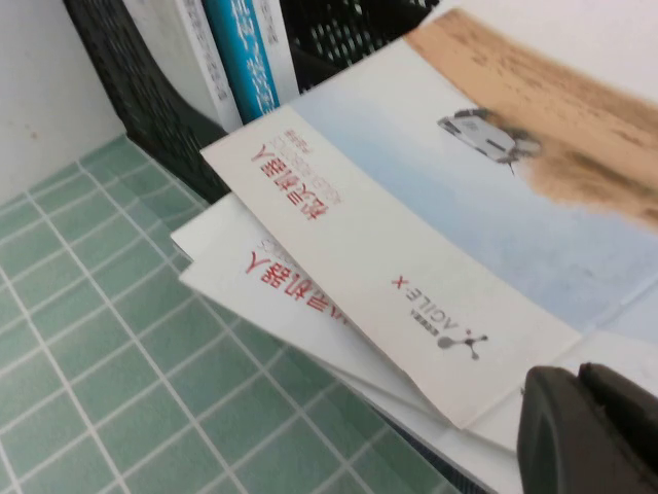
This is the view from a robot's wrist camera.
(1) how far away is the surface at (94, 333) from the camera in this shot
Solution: approx. 0.432 metres
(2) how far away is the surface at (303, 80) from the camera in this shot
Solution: approx. 0.395 metres
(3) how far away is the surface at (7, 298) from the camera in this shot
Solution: approx. 0.470 metres
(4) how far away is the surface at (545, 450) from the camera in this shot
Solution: approx. 0.098 metres
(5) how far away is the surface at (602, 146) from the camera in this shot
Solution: approx. 0.285 metres
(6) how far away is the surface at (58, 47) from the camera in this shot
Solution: approx. 0.495 metres
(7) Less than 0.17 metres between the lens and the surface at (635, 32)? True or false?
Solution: false
